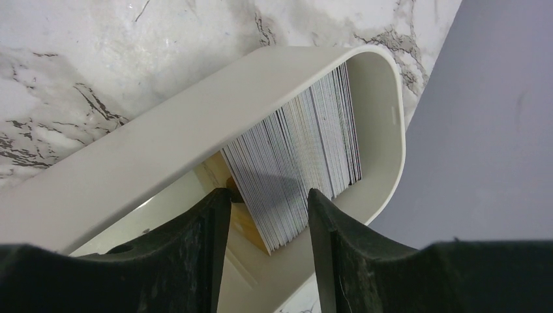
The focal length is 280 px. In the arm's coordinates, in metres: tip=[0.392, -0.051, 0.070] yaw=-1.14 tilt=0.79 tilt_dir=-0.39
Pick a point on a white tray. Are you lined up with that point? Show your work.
White tray: pixel (195, 124)
Where the gripper would land if lowered straight down: (267, 193)
Offset right in the picture ≈ -0.034 m
Offset up in the picture ≈ 0.042 m
Picture right, in the arm's axes = (cos(yaw), sin(yaw)) = (cos(-1.14), sin(-1.14)) = (0.418, -0.909)
Picture up, in the arm's axes = (-sin(yaw), cos(yaw)) = (0.909, 0.418)
Move = offset right × picture right + offset up × picture up = -0.034 × (0.418, -0.909) + 0.042 × (0.909, 0.418) = (0.024, 0.048) m
Goal = tip + move = (0.392, -0.051) + (0.024, 0.048) = (0.416, -0.003) m
Distance to move = √(0.024² + 0.048²) = 0.054 m
Lined up (within 0.02 m)? 0.054 ≥ 0.02, so no
